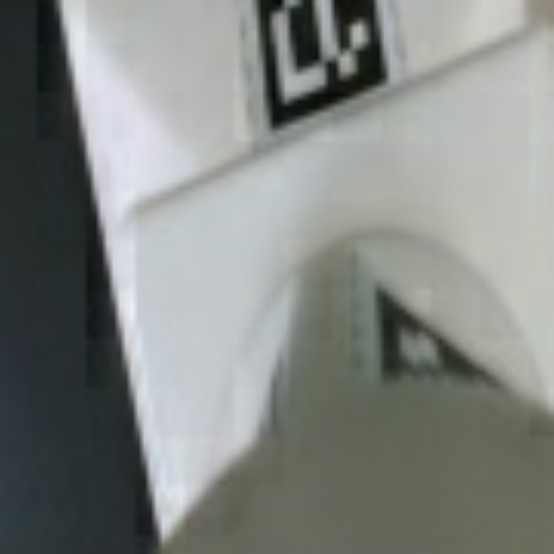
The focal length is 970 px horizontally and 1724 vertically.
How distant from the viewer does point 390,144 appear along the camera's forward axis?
121 millimetres

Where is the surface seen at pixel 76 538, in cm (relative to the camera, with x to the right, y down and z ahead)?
(-4.0, 2.9, 19.5)

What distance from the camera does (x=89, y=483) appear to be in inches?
7.64

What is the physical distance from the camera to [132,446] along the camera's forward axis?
0.193 metres

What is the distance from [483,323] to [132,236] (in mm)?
45

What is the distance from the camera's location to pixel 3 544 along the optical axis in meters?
0.196

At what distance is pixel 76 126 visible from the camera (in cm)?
18.4

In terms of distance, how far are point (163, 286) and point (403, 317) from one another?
0.100ft

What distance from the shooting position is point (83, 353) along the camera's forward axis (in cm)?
19.0

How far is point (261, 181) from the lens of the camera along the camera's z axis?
122 millimetres

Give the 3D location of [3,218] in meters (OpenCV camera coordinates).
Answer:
(-0.051, -0.006, 0.187)

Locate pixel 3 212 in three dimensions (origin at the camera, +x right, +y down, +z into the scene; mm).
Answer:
(-51, -7, 187)

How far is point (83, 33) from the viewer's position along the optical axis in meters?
0.171

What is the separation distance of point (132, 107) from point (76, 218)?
0.082 ft

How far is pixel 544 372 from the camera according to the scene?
12.7cm

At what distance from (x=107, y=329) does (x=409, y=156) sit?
0.085 meters
